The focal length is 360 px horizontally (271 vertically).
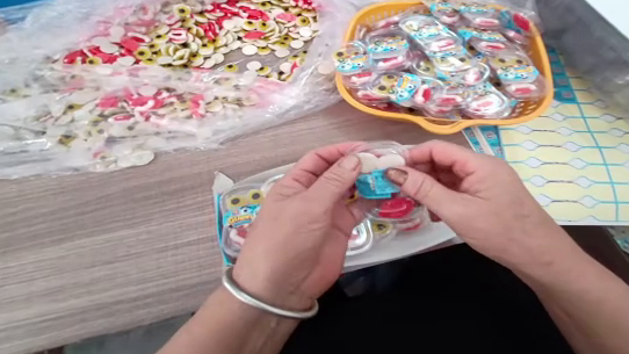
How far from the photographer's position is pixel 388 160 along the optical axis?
279mm

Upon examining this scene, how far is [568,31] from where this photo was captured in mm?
403

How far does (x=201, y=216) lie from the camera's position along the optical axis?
0.454 meters

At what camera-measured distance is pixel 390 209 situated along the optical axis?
296 millimetres

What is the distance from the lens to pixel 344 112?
47.2 centimetres

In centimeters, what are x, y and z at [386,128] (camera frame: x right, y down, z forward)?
(9.2, -7.9, 45.5)

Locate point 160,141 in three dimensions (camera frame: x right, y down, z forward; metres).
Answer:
(-0.189, -0.061, 0.473)

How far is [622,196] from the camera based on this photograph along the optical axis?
0.409 m

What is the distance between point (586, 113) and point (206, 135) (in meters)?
0.490

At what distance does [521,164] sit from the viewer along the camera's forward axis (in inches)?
16.57

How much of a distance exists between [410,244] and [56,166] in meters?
0.418

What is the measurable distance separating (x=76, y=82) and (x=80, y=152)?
0.125 m

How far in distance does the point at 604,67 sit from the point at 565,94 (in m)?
0.069

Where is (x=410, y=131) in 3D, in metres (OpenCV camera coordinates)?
(0.121, -0.073, 0.449)

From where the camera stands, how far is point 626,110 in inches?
15.90

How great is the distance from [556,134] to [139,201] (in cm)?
50.8

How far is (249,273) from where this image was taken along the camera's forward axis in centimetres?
25.5
